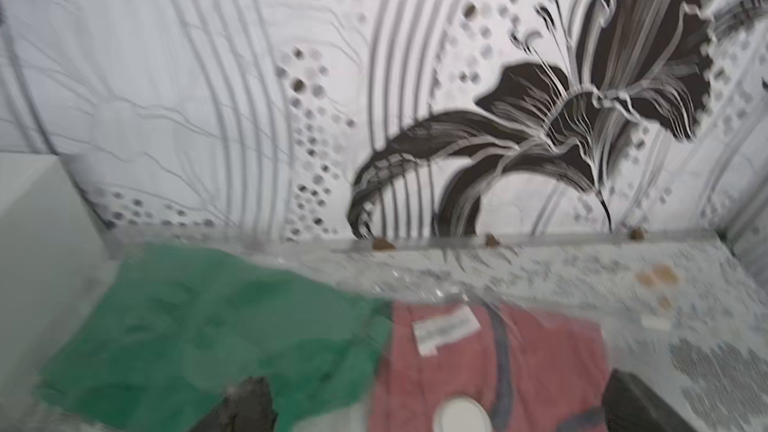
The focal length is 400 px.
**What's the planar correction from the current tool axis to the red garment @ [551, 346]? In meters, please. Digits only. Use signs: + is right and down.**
(0.136, 0.287)

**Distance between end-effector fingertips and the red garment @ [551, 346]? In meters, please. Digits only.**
0.407

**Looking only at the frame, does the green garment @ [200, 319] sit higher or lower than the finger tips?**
higher

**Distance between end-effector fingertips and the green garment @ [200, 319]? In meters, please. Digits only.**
0.422

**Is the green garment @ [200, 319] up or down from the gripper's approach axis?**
down

